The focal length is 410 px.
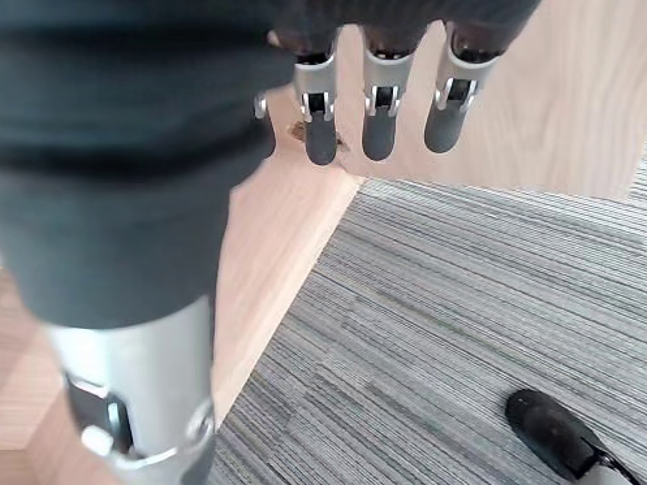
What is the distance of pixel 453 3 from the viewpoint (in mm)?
81

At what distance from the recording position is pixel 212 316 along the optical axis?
7.8 cm

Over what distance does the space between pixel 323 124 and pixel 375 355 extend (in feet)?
1.69

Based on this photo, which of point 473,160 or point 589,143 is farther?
point 473,160

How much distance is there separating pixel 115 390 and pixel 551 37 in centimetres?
40.1

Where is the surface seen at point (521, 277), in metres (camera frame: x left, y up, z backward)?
(-0.285, -0.052, -0.619)

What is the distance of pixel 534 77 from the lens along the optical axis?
1.298 ft

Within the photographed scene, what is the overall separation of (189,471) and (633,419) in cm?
59.1

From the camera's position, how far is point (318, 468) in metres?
0.59

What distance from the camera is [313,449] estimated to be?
60.2cm

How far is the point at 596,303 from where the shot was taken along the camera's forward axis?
0.57 metres

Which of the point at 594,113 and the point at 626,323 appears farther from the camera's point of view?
the point at 626,323

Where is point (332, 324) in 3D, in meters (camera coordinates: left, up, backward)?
(-0.015, -0.138, -0.684)

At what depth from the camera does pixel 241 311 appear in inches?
26.82

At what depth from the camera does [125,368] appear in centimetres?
6.7

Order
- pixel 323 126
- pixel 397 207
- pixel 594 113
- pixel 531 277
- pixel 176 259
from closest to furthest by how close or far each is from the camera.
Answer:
pixel 176 259 → pixel 323 126 → pixel 594 113 → pixel 531 277 → pixel 397 207

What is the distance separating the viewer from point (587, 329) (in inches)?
22.04

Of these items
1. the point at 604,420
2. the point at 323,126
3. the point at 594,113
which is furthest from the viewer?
the point at 604,420

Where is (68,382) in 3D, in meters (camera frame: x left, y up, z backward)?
(0.046, -0.025, -0.070)

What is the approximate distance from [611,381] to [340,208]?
47.7cm

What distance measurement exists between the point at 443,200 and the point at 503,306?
20.6cm

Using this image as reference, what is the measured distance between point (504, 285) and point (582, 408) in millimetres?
182

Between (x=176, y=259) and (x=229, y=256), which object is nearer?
(x=176, y=259)
